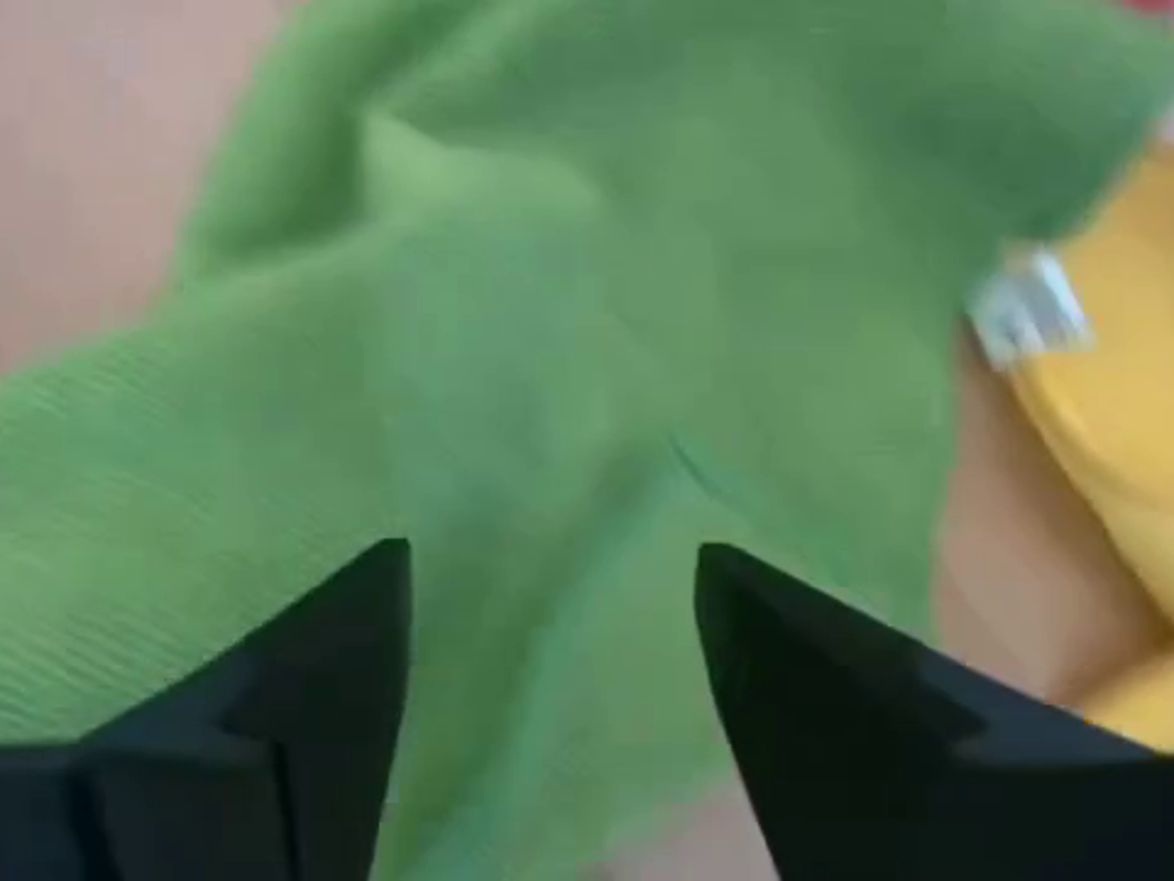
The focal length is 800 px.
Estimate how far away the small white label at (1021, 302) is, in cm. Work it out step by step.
Real span ≈ 2.2 cm
Endpoints: (1004, 260), (1042, 351)
Span in pixels = sqrt((1042 - 1004)^2 + (351 - 260)^2) = 99 px
Distance from the camera = focal length * real span / span in pixels = 800 * 2.2 / 99 = 17.8 cm
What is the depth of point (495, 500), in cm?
14.1
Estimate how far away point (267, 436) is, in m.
0.130
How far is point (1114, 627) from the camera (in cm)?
17.1
